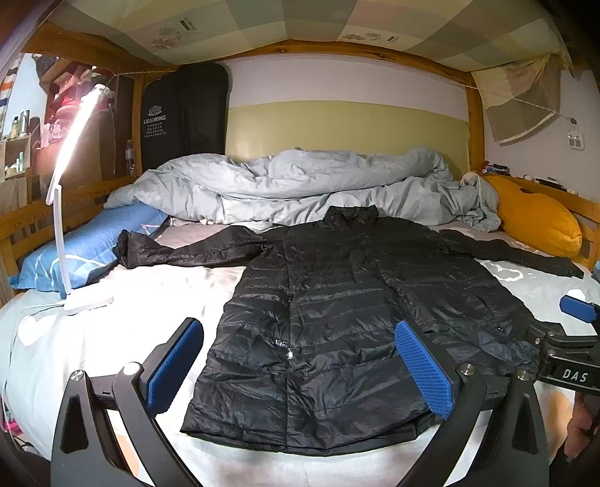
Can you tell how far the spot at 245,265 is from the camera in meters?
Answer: Close to 0.510 meters.
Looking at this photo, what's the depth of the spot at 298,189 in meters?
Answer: It's roughly 0.779 meters from the lens.
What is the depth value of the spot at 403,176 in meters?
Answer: Roughly 0.847 meters.
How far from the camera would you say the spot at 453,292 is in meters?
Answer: Depth: 0.340 meters.
